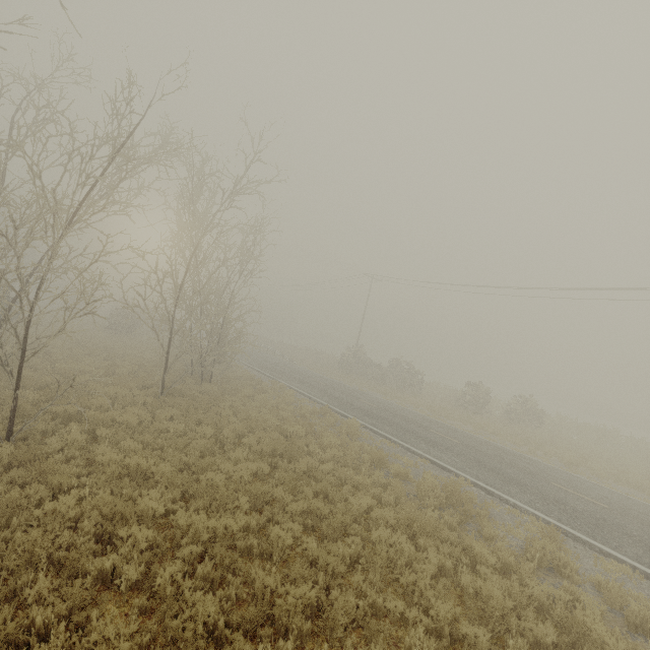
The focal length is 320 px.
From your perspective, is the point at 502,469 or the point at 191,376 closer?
the point at 502,469

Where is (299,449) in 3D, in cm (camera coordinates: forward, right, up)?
(1173, -94, -449)

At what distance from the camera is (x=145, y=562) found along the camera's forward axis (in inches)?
217

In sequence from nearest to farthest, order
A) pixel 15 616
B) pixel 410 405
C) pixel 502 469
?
pixel 15 616, pixel 502 469, pixel 410 405

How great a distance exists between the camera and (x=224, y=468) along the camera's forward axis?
9156 millimetres

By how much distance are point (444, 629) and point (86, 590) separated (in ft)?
17.9

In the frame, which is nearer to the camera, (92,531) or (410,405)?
(92,531)

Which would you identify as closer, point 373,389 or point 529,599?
point 529,599

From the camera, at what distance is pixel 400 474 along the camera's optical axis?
1106 cm

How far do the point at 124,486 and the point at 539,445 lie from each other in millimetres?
21480

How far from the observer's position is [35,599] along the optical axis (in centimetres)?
440

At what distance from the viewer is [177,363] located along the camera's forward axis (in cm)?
2208

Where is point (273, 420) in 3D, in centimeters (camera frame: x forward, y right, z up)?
(1366, -216, -404)

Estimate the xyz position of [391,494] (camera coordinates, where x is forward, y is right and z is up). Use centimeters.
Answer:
(966, 198, -503)

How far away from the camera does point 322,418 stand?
1636 centimetres

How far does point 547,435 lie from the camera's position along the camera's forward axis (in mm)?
23031

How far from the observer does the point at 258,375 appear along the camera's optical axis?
84.2ft

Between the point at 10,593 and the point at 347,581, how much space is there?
5.27 meters

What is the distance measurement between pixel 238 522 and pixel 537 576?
20.7 feet

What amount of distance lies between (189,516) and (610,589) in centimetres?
894

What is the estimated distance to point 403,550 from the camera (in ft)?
23.4

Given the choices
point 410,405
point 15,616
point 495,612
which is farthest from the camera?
point 410,405
